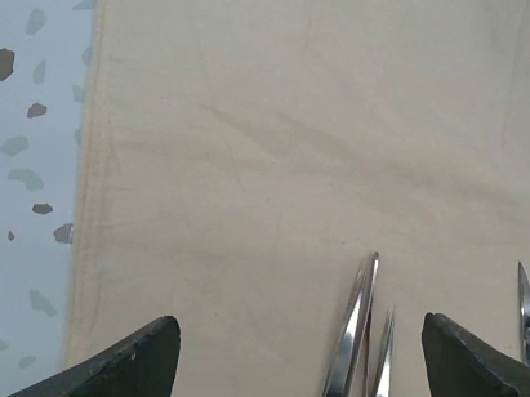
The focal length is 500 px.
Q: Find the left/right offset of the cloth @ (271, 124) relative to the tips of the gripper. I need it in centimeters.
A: Left 2.5 cm
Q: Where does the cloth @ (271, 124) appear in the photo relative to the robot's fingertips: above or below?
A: Above
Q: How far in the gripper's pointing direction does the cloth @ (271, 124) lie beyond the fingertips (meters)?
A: 0.170 m
